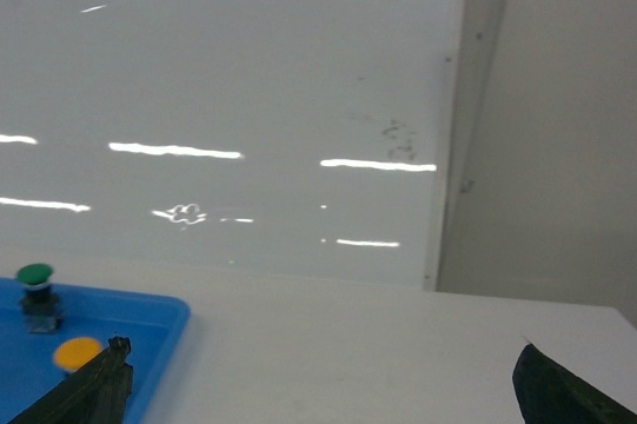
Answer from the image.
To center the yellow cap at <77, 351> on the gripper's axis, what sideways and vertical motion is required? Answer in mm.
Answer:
191 to the left / 207 down
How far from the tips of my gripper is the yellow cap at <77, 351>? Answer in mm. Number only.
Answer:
366
